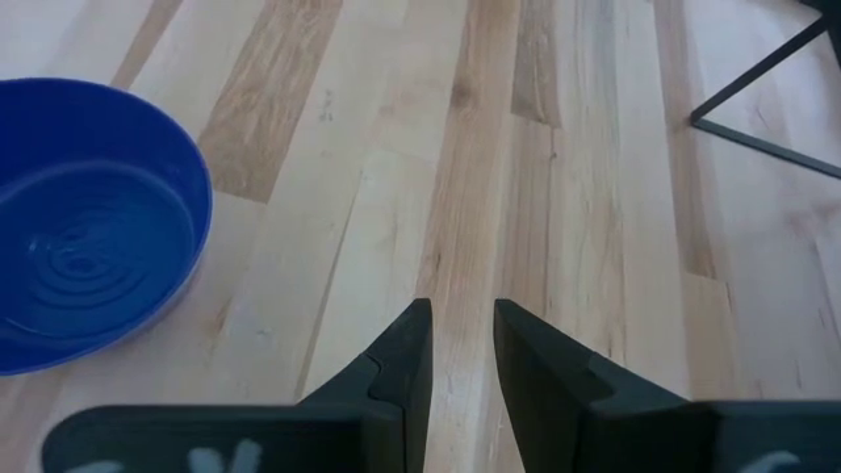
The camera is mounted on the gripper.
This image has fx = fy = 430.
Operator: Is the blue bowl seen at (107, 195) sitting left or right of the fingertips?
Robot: left
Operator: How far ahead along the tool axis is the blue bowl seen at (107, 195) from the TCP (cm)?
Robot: 10.0
